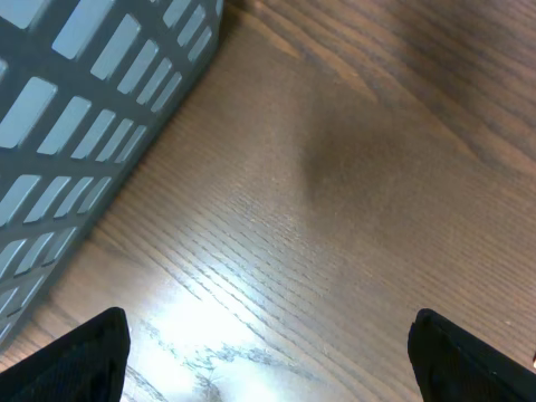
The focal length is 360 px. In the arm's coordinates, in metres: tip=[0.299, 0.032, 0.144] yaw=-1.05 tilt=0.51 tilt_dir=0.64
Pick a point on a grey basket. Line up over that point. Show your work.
Grey basket: pixel (51, 79)
Where the gripper would land: (279, 260)
Error right in the image ≈ -0.071 m
Error up in the image ≈ 0.075 m
Image right, in the arm's axes = (cos(yaw), sin(yaw)) = (cos(-1.05), sin(-1.05)) = (0.498, -0.867)
Image up, in the arm's axes = (-sin(yaw), cos(yaw)) = (0.867, 0.498)
Move = error right × image right + error up × image up = -0.071 × (0.498, -0.867) + 0.075 × (0.867, 0.498) = (0.030, 0.099) m
New position = tip + move = (0.299, 0.032) + (0.030, 0.099) = (0.329, 0.131) m
Distance to move = √(0.030² + 0.099²) = 0.103 m
Lined up already (within 0.02 m)? 0.103 ≥ 0.02, so no
